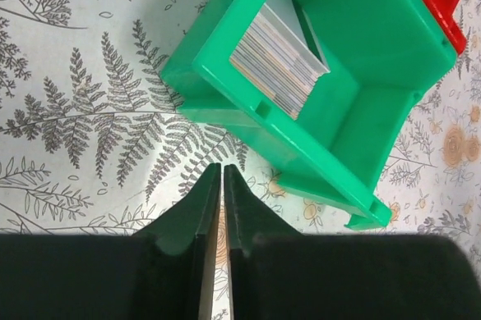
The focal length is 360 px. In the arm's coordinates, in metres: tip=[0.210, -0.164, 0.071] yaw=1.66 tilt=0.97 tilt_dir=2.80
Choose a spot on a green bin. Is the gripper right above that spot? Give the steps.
Green bin: at (370, 131)
Spot straight below the gripper: (163, 156)
Offset right in the picture ≈ 0.148 m
Offset up in the picture ≈ 0.013 m
Picture right, in the arm's axes = (cos(yaw), sin(yaw)) = (cos(1.66), sin(1.66)) = (-0.089, 0.996)
Picture up, in the arm's axes = (-sin(yaw), cos(yaw)) = (-0.996, -0.089)
Move = offset right × picture right + offset up × picture up = 0.148 × (-0.089, 0.996) + 0.013 × (-0.996, -0.089) = (-0.026, 0.146) m
Goal = tip + move = (0.210, -0.164) + (-0.026, 0.146) = (0.184, -0.018) m
Length of the move = √((-0.026)² + 0.146²) = 0.148 m
Lined up (within 0.02 m)? 0.148 ≥ 0.02, so no
